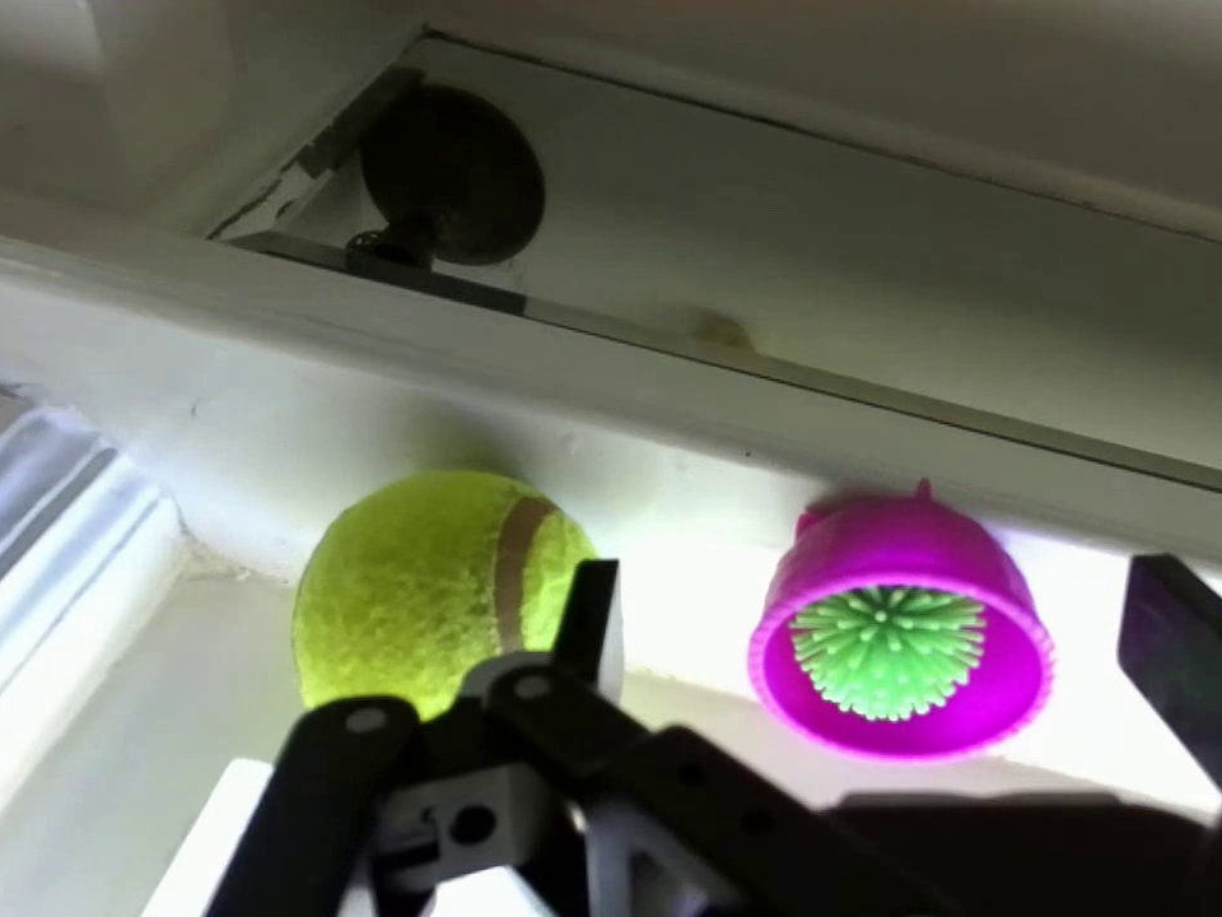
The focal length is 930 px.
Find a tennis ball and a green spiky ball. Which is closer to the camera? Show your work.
Tennis ball: at (433, 590), depth ≈ 16.6 cm
Green spiky ball: at (885, 638), depth ≈ 19.2 cm
Comparison: 16.6 < 19.2
Closer to the camera: tennis ball
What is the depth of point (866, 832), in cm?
9.1
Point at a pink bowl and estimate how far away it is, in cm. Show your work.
Pixel: (891, 539)
Edge pixels: (750, 671), (1029, 596)
Size in pixels = √((1029 − 750)² + (671 − 596)²) = 289 px
Real size ≈ 5.6 cm
Depth = focal length × real size / size in pixels = 930 × 5.6 / 289 = 18.0 cm
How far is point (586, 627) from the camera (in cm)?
13.1
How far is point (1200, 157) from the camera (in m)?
0.42
